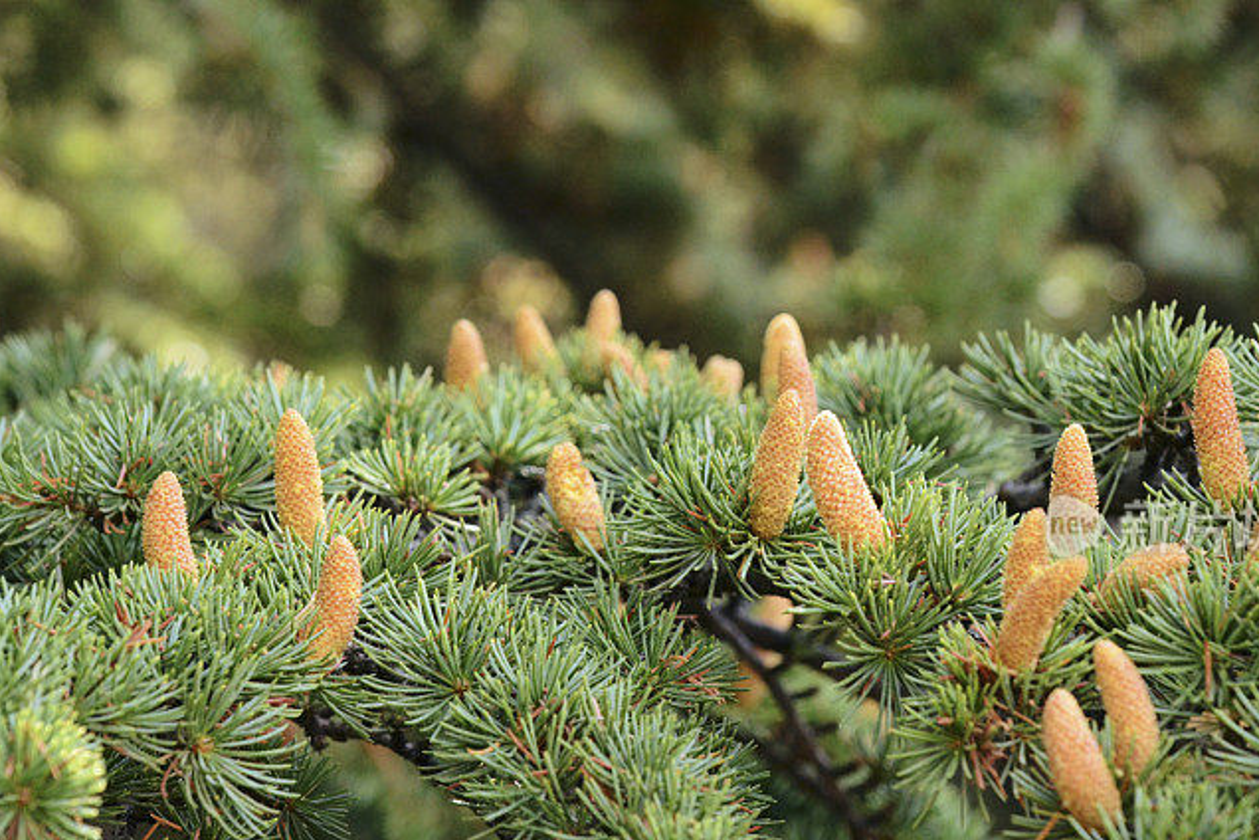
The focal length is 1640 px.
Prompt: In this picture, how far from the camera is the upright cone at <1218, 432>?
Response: 453 mm

